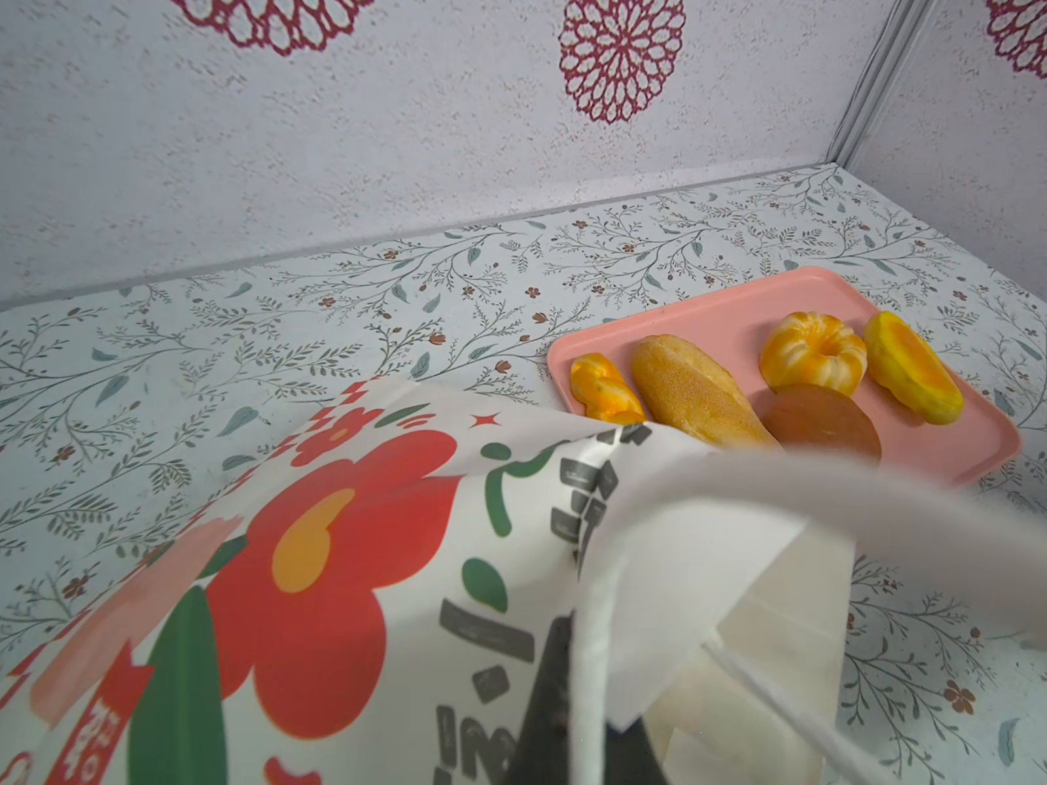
- Set the gripper width for the yellow toy loaf seen at <907, 369>: how wide is it?
[1] 26 mm
[2] 57 mm
- 2
- Tell me the distance from the viewpoint to the pink tray.
[1] 254 mm
[2] 134 mm
[3] 483 mm
- 3
- Find the distance between the yellow toy loaf seen at <907, 369> and the pink tray seen at <729, 320>.
[1] 19 mm
[2] 40 mm
[3] 168 mm
[4] 82 mm
- 3
- Range to the yellow toy loaf seen at <907, 369>?
[1] 400 mm
[2] 209 mm
[3] 1461 mm
[4] 764 mm
- 1
